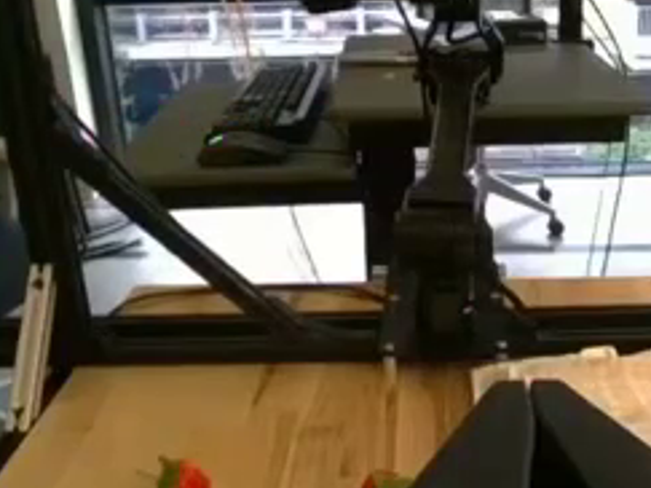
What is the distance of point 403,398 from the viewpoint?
0.783 m

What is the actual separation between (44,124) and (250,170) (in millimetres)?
475

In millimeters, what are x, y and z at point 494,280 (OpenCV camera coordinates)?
(169, 36, 847)

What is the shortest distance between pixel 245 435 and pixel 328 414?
74mm

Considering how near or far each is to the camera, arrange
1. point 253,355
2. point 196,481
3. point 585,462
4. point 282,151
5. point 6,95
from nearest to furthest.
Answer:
1. point 585,462
2. point 196,481
3. point 6,95
4. point 253,355
5. point 282,151

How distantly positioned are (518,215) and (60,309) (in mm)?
2797

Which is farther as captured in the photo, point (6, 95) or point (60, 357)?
point (60, 357)

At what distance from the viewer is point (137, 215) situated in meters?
0.839

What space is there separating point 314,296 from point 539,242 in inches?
96.77

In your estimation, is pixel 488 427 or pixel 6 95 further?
pixel 6 95

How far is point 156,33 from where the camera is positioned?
362.6 centimetres

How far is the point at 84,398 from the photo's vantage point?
829 millimetres

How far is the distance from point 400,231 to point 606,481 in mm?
745

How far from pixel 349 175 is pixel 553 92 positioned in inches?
13.16

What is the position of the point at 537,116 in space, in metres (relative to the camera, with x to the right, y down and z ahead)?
(0.297, -0.177, 1.190)

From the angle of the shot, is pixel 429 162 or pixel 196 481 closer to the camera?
pixel 196 481

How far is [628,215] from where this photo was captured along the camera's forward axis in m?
3.423

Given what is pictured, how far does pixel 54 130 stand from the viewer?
79.8 cm

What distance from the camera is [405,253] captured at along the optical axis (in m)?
0.823

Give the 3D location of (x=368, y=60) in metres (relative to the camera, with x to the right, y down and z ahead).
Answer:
(0.084, -0.332, 1.592)

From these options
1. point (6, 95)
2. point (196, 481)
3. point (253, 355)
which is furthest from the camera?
point (253, 355)

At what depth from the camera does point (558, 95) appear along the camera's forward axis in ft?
4.120

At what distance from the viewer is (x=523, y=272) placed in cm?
307.6
